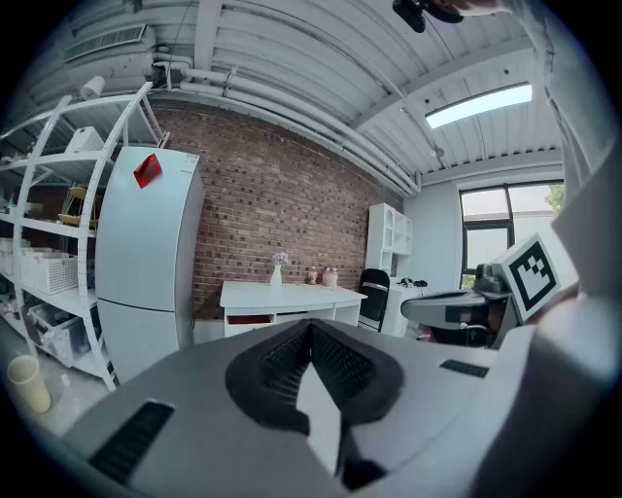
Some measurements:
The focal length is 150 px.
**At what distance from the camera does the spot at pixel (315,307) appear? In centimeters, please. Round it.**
It's roughly 109 centimeters from the lens.

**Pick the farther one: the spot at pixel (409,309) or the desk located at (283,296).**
Probably the desk located at (283,296).

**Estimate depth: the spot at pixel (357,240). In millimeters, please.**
It's roughly 2084 millimeters from the lens.

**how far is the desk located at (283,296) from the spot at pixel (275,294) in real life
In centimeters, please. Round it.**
The distance is about 6 centimeters.

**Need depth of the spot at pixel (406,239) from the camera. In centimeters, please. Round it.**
Its depth is about 237 centimeters.

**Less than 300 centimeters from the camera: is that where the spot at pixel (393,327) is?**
yep

